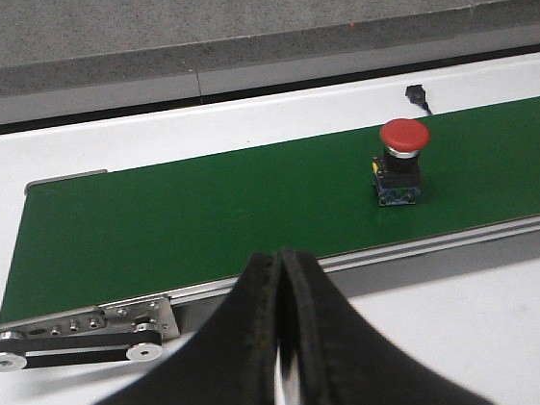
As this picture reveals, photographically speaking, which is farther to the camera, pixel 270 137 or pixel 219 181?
pixel 270 137

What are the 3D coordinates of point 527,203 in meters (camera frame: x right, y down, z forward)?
(0.224, 0.001, 0.409)

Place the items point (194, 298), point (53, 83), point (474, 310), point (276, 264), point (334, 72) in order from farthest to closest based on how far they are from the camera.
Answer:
point (334, 72) > point (53, 83) > point (474, 310) > point (194, 298) > point (276, 264)

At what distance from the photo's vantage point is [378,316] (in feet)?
1.403

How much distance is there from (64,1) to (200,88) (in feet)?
0.779

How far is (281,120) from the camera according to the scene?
2.008 ft

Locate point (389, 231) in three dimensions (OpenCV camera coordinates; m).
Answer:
(0.101, 0.024, 0.400)

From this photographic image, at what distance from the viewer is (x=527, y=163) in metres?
0.440

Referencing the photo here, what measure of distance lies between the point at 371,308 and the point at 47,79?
46.3cm

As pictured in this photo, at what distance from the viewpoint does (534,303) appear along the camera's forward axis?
0.425m

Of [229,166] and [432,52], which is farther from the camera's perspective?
[432,52]

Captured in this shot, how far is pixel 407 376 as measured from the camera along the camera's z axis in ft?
0.223

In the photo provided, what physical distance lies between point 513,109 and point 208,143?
0.349m

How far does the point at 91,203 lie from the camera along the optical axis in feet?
1.449

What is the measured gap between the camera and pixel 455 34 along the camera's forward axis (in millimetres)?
626

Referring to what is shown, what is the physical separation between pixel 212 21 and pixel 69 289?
0.382 meters

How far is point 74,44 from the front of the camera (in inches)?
22.84

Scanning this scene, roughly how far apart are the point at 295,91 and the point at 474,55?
266 millimetres

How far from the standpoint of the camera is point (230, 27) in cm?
59.0

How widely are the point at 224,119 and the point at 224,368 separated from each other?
56.9 centimetres

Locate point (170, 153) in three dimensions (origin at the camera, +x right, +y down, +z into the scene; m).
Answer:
(-0.122, -0.061, 0.582)

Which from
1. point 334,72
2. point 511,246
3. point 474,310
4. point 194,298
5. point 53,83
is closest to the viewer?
point 194,298

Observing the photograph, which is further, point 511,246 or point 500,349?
point 511,246
